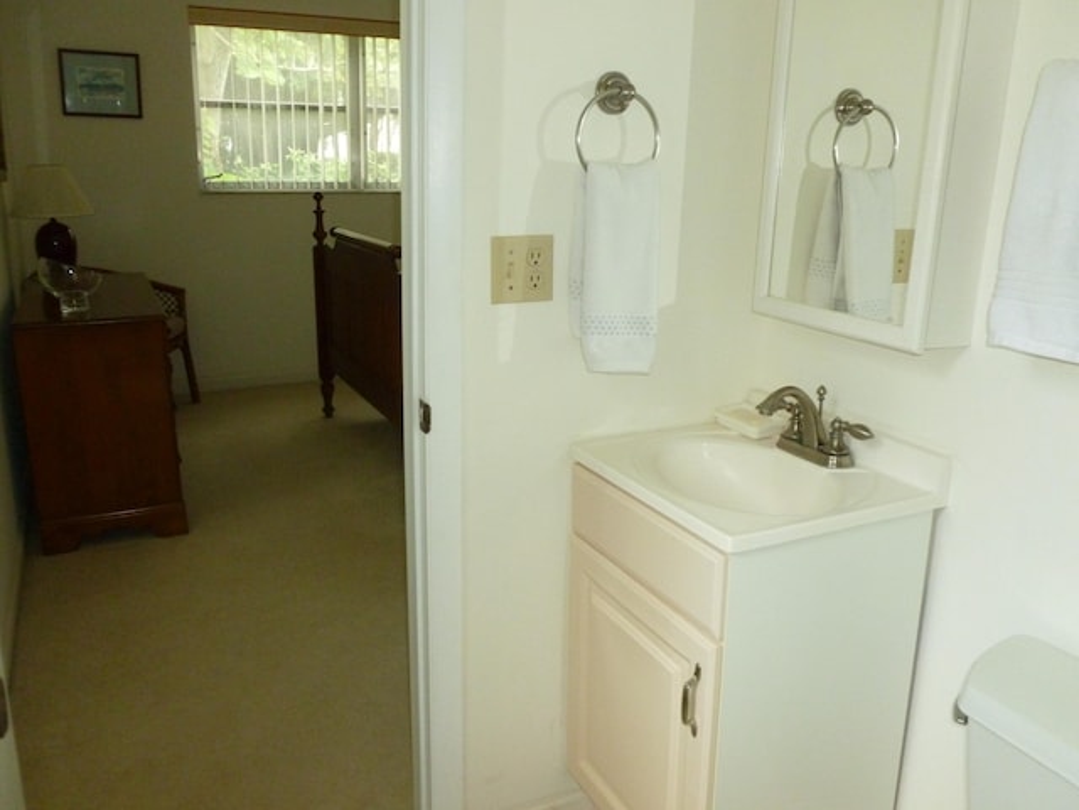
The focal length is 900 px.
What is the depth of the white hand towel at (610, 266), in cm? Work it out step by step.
Edge pixels: (617, 162), (613, 374)
Actual size: about 37.2 cm
Apparent size = sqrt((617 - 613)^2 + (374 - 162)^2) = 212 px
Depth = focal length * actual size / apparent size = 900 * 37.2 / 212 = 157.9 cm
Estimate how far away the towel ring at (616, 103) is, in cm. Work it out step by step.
Edge pixels: (620, 72), (583, 171)
Actual size: about 18.5 cm
Apparent size = sqrt((620 - 583)^2 + (171 - 72)^2) = 106 px
Depth = focal length * actual size / apparent size = 900 * 18.5 / 106 = 157.1 cm
